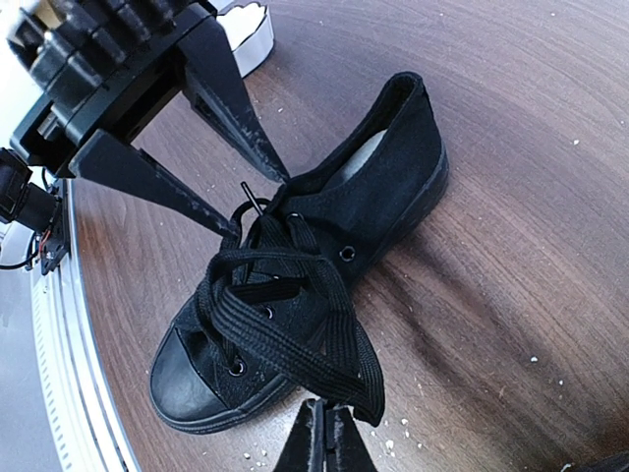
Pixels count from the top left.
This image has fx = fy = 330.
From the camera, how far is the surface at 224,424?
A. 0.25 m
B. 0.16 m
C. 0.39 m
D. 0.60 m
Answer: B
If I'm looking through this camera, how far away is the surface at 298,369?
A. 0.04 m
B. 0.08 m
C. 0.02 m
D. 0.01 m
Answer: B
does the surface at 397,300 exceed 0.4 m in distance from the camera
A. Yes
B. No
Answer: B
